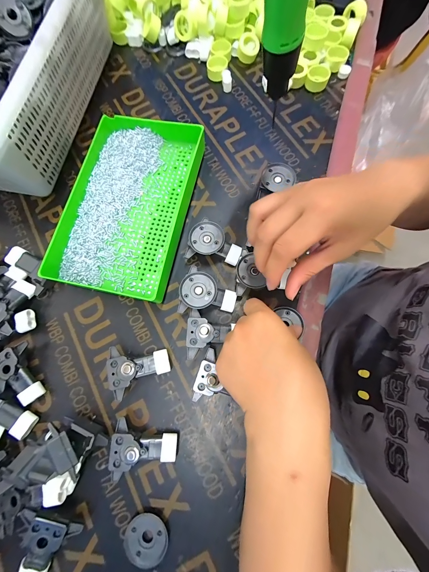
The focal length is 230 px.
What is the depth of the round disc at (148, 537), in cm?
22.8
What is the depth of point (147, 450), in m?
0.229
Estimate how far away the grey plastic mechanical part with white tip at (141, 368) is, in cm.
26.3
